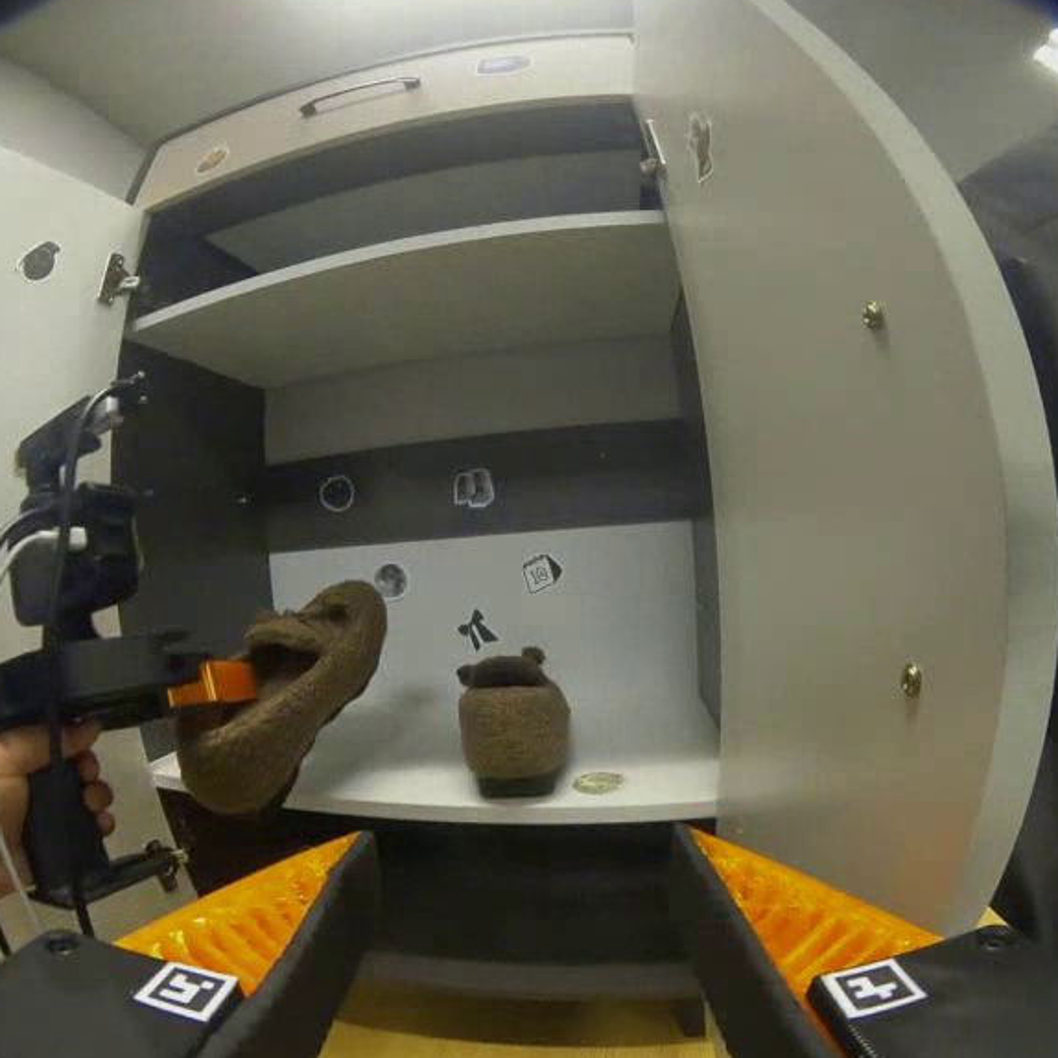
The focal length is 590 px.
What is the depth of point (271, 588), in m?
0.655
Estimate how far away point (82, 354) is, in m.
0.338
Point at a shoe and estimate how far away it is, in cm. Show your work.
Position in the image: (509, 706)
Edge pixels: (459, 724), (568, 720)
Span in the image = sqrt((568 - 459)**2 + (724 - 720)**2) = 109 px
Real span ~ 7.8 cm
Depth = focal length * real span / span in the image = 590 * 7.8 / 109 = 42.2 cm
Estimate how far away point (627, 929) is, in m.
0.432
